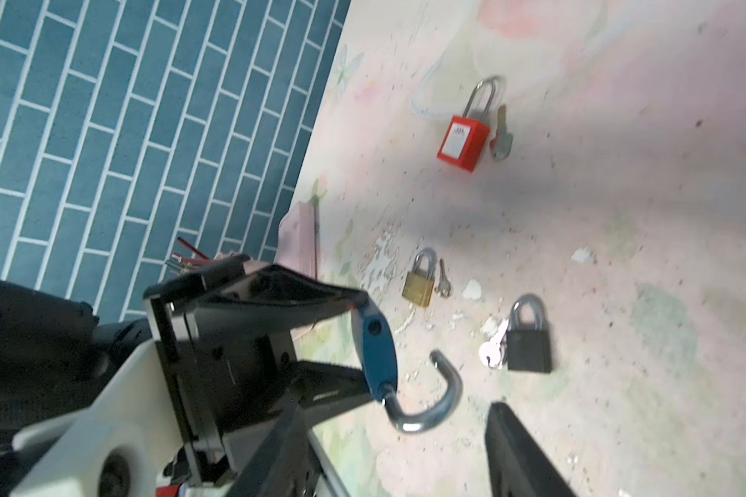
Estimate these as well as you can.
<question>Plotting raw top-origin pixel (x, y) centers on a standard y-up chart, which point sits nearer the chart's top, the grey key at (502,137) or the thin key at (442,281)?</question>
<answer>the thin key</answer>
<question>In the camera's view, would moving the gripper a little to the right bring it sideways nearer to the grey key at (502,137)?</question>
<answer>yes</answer>
